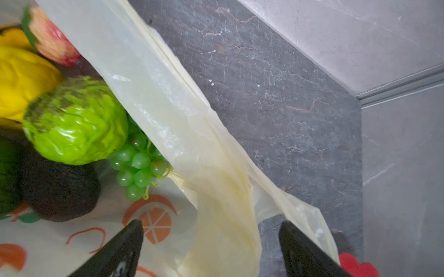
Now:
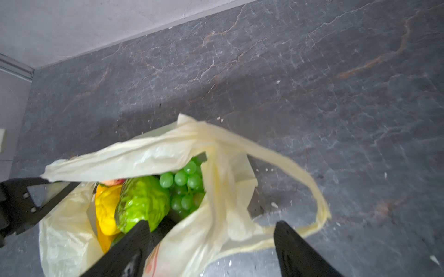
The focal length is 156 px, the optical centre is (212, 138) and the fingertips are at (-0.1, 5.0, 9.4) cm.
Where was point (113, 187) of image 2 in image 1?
[45, 61]
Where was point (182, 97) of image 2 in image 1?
[181, 36]
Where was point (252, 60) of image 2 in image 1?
[248, 58]
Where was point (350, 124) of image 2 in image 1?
[283, 136]
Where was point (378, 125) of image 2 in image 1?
[293, 144]
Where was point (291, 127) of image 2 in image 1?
[257, 120]
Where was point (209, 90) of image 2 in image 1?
[209, 51]
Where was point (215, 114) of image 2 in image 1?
[208, 75]
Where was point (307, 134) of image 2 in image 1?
[263, 130]
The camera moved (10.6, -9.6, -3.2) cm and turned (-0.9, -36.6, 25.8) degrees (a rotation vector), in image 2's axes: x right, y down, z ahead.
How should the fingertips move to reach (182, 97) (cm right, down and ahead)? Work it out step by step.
Match in image 1: (181, 36)
Lens distortion: small
Corrected for the turn = (181, 36) rotated by (0.9, 36.6, -25.8) degrees = (237, 35)
Disparity in y = 35 − 97 = -62 px
Pixels from centre = 35 − 138 = -103 px
Depth = (focal length × move down − pixels from centre × move ahead) ÷ disparity = (156 × (-9.6) − (-103) × (-3.2)) ÷ (-62) = (-1497.6 − 329.6) ÷ (-62) = -1827.2 ÷ (-62) = 29.5 cm
Right of the camera ≈ -5.7 cm
Down from the camera ≈ -7.3 cm
From the fingertips = (right, down, depth) − fingertips = (-5.7, -7.3, 29.5) − (-0.1, 5.0, 9.4) = (-5.6, -12.3, 20.1) cm
Would the fingertips close on that exact spot? no
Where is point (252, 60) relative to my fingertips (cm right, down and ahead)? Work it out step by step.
Match in image 1: (248, 58)
Lens distortion: small
Corrected for the turn = (248, 58) rotated by (0.9, 36.6, -25.8) degrees = (324, -12)
Disparity in x = 324 − 252 = 72 px
Pixels from centre = 324 − 212 = 112 px
Depth = (focal length × move right − pixels from centre × move ahead) ÷ disparity = (156 × 10.6 − 112 × (-3.2)) ÷ 72 = (1653.6 − (-358.4)) ÷ 72 = 2012 ÷ 72 = 27.9 cm
Right of the camera ≈ 7.2 cm
Down from the camera ≈ -13.2 cm
From the fingertips = (right, down, depth) − fingertips = (7.2, -13.2, 27.9) − (-0.1, 5.0, 9.4) = (7.3, -18.2, 18.5) cm
Would the fingertips close on that exact spot? no
